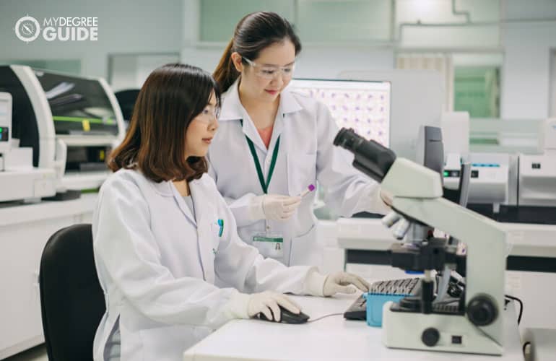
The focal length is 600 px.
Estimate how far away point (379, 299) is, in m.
1.239
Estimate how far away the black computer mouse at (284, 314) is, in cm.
118.8
